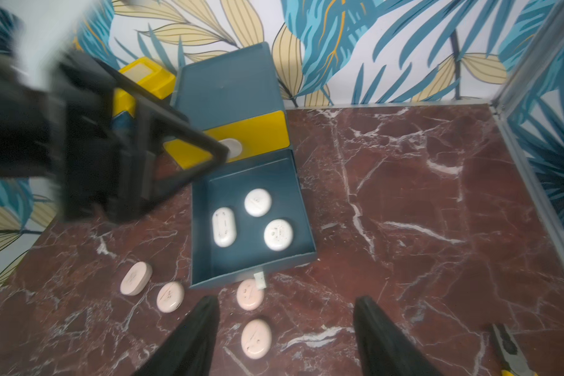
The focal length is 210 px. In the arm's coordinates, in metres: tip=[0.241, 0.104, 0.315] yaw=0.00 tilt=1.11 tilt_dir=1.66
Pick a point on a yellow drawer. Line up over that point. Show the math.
Yellow drawer: pixel (261, 132)
Going straight down, the gripper lands at: (318, 340)
Error right in the picture ≈ -0.055 m
Error up in the picture ≈ 0.236 m
Picture right, in the arm's axes = (cos(yaw), sin(yaw)) = (cos(0.00), sin(0.00)) = (1.000, 0.000)
Picture up, in the arm's axes = (-sin(yaw), cos(yaw)) = (0.000, 1.000)
Move = error right × picture right + error up × picture up = -0.055 × (1.000, 0.000) + 0.236 × (0.000, 1.000) = (-0.055, 0.236) m
Target = tip + move = (0.241, 0.104) + (-0.055, 0.236) = (0.186, 0.340) m
Length of the move = √((-0.055)² + 0.236²) = 0.242 m
Lined up to begin with (within 0.02 m)? 0.242 ≥ 0.02, so no
